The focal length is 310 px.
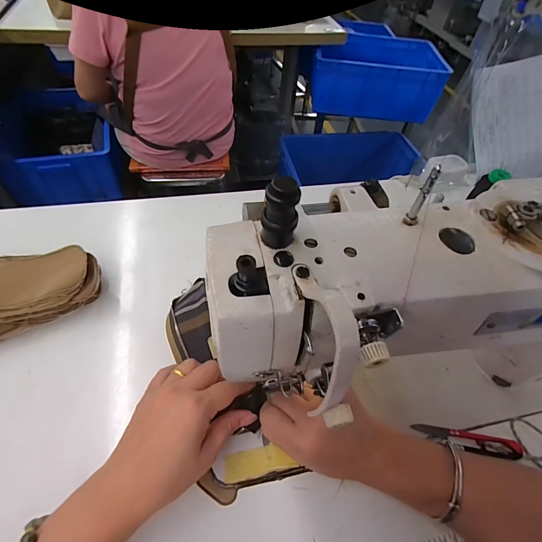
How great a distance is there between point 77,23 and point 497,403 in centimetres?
101.0

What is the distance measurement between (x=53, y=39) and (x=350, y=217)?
52.51 inches

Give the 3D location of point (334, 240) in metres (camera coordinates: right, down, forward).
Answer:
(0.038, -0.018, 0.186)

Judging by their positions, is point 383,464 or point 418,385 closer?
point 383,464

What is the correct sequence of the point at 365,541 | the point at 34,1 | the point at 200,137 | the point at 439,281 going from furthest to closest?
the point at 34,1 > the point at 200,137 > the point at 365,541 > the point at 439,281

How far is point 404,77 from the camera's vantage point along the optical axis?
1.120 m

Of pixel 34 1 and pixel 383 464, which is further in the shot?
pixel 34 1

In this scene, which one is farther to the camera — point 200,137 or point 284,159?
point 284,159

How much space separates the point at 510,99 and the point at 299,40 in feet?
3.114

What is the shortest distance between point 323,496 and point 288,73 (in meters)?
1.560

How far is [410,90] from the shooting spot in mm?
1153

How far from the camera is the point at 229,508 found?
28.4cm

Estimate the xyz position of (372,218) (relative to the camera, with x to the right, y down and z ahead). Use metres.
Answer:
(0.067, -0.035, 0.207)

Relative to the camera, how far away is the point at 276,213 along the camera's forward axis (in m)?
0.166

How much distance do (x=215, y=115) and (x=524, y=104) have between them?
0.744 m

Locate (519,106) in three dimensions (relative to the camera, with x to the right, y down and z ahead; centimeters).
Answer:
(38.0, -25.1, 47.9)

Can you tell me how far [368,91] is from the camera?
1.198 m

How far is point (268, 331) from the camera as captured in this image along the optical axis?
169 mm

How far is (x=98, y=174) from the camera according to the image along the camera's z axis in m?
1.070

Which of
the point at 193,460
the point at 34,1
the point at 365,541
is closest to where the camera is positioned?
the point at 193,460

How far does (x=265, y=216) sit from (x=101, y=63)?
32.14 inches

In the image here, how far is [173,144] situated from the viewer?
90.8 cm

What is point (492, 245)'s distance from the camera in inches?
7.56
